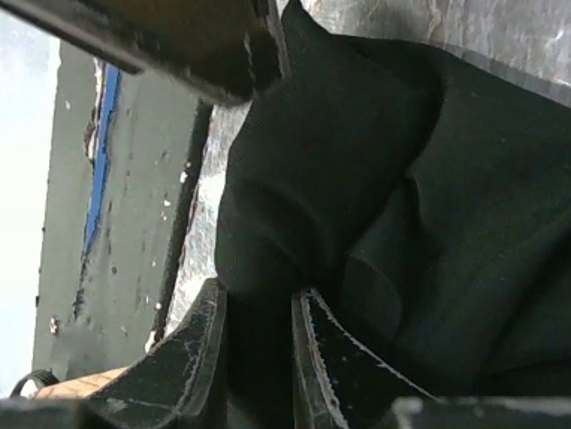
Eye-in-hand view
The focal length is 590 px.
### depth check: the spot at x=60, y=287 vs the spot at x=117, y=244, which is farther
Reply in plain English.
For the spot at x=60, y=287 versus the spot at x=117, y=244, the deeper object is the spot at x=60, y=287.

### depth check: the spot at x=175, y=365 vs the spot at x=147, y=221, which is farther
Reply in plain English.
For the spot at x=175, y=365 versus the spot at x=147, y=221, the deeper object is the spot at x=147, y=221.

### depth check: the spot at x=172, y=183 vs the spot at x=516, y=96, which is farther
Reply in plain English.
For the spot at x=172, y=183 versus the spot at x=516, y=96, the deeper object is the spot at x=172, y=183.

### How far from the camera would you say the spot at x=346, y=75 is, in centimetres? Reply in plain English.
In camera coordinates, the spot at x=346, y=75 has a depth of 11.9cm.

